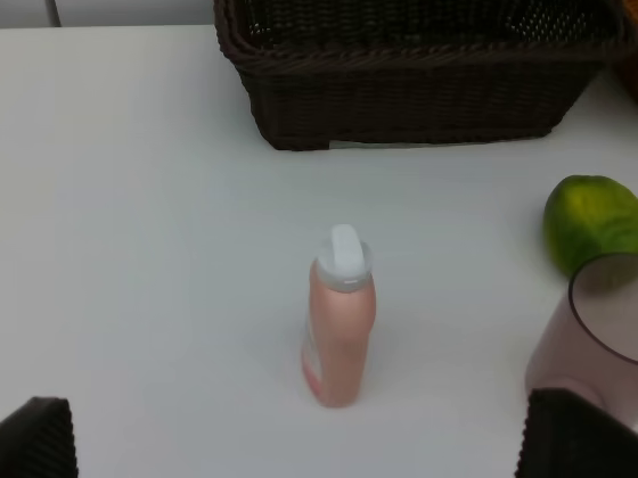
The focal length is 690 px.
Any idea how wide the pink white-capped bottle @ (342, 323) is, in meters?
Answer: 0.035
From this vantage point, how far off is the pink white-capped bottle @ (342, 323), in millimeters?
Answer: 341
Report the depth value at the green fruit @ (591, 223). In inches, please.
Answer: 17.1
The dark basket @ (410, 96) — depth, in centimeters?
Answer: 48.7
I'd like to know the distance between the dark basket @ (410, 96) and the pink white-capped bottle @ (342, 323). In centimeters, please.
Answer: 21.4
